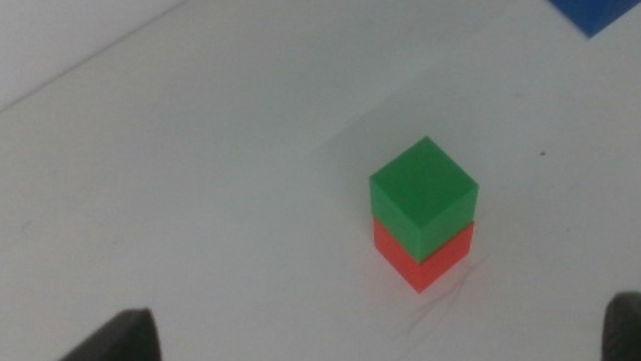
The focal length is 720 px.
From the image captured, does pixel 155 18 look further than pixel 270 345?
Yes

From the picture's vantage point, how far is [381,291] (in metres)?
0.528

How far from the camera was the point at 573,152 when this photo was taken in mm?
568

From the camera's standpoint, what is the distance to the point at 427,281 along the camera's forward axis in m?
0.513

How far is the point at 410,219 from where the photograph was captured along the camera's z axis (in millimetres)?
426

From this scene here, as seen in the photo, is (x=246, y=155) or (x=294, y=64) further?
(x=294, y=64)

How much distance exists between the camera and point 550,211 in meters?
0.543

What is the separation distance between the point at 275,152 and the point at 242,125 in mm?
44

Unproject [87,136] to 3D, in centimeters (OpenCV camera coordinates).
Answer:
(-20.2, -3.8, 64.8)

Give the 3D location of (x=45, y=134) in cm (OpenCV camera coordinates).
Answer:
(-24.0, -4.0, 65.6)

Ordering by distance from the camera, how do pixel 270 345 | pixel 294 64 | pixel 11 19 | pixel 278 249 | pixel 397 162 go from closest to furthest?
pixel 397 162, pixel 270 345, pixel 278 249, pixel 11 19, pixel 294 64

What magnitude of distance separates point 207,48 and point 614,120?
372 millimetres

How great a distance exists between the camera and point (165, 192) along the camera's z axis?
0.605m

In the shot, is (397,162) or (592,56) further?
(592,56)

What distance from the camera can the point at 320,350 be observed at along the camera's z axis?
0.511 metres

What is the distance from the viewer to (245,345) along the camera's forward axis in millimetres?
521

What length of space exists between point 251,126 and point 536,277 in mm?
271

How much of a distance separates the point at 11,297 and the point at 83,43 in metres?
0.232

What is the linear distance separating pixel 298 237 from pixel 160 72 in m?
0.226

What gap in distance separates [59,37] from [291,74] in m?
0.200

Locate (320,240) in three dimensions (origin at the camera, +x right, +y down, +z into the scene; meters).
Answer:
(0.000, 0.046, 0.560)

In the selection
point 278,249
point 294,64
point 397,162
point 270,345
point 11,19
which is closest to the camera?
point 397,162

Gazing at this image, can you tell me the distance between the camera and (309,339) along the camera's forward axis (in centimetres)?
51.6
